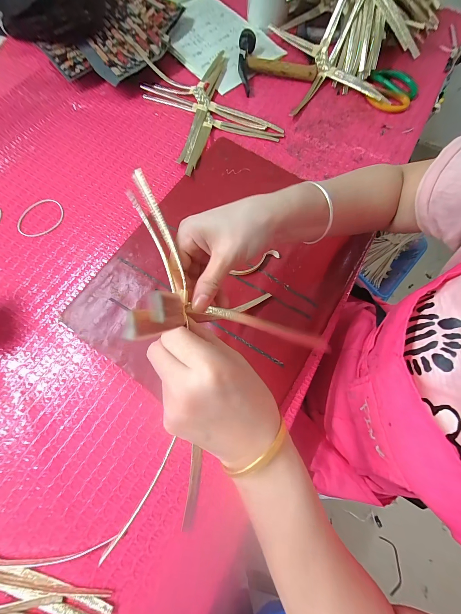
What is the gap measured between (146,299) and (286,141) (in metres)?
0.39

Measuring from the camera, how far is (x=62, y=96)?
17.31 inches

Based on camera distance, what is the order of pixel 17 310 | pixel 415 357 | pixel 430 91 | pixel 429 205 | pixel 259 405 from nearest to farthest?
pixel 259 405 → pixel 415 357 → pixel 429 205 → pixel 17 310 → pixel 430 91

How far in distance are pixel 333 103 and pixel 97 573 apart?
2.624 ft

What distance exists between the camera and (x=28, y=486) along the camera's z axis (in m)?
0.28

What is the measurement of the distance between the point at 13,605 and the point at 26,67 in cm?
77.2

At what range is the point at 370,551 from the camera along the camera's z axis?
93.1 centimetres

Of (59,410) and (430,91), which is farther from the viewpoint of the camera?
(430,91)

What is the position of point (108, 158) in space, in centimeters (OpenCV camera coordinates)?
(-21.7, -26.5, 41.6)

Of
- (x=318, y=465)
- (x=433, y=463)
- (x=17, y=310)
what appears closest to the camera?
(x=433, y=463)

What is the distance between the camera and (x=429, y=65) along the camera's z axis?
46.8cm

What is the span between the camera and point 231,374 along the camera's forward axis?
0.436ft

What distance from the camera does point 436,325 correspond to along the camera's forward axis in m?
0.20

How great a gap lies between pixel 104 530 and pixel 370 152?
27.16 inches

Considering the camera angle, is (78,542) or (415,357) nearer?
(415,357)

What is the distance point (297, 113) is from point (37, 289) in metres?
0.54

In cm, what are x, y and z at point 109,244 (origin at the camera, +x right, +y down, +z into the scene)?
(-19.0, -9.8, 36.7)

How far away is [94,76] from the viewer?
446 mm

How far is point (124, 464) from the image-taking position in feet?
0.94

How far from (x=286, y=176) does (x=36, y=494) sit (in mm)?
560

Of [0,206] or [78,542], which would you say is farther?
[0,206]

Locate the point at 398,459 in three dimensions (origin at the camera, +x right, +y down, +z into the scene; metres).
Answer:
(0.153, 0.139, 0.213)

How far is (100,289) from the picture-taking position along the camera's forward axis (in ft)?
1.06
